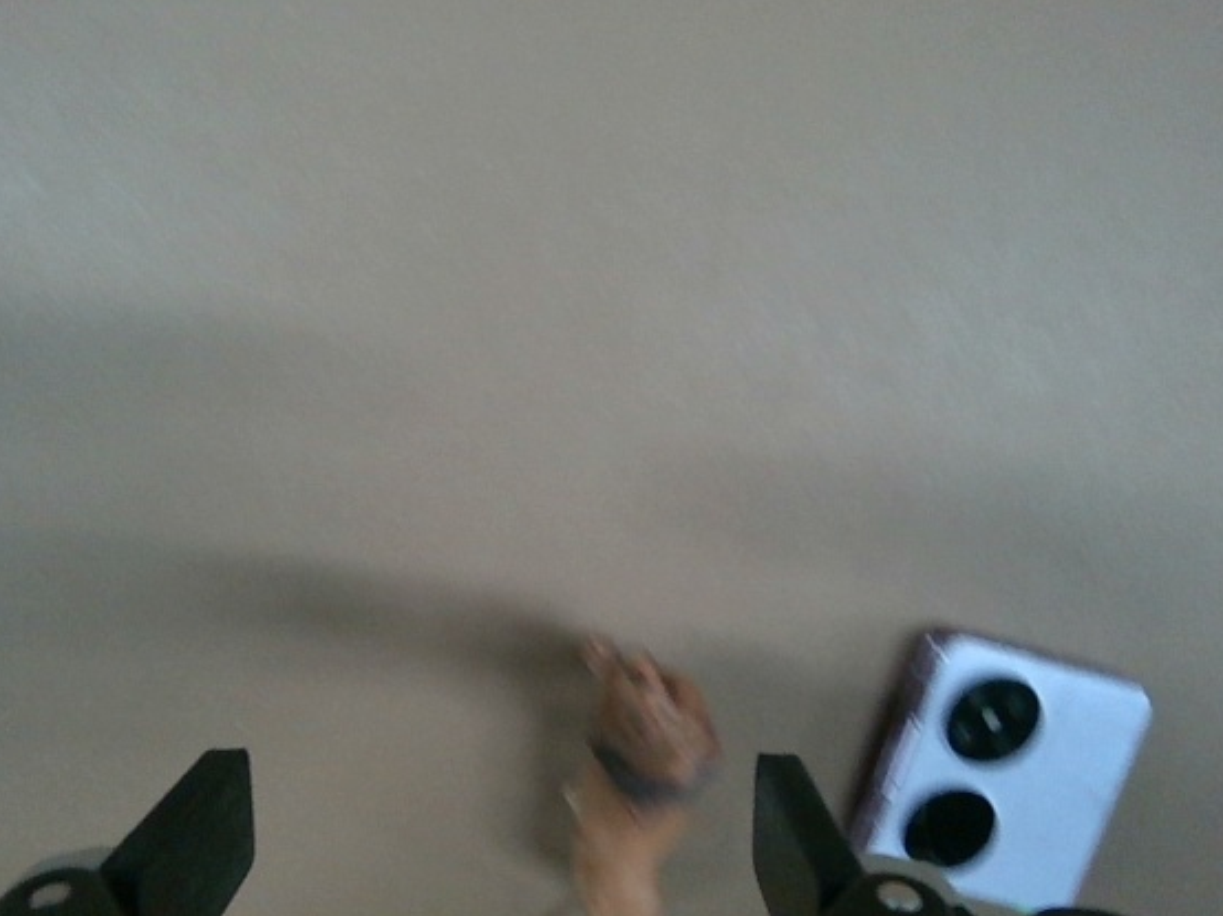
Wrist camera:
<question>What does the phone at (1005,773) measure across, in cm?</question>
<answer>8.0 cm.</answer>
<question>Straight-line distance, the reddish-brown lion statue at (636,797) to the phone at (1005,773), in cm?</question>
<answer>13.1 cm.</answer>
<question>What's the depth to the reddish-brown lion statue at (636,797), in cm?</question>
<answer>23.4 cm.</answer>
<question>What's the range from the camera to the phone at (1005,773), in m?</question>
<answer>0.275 m.</answer>
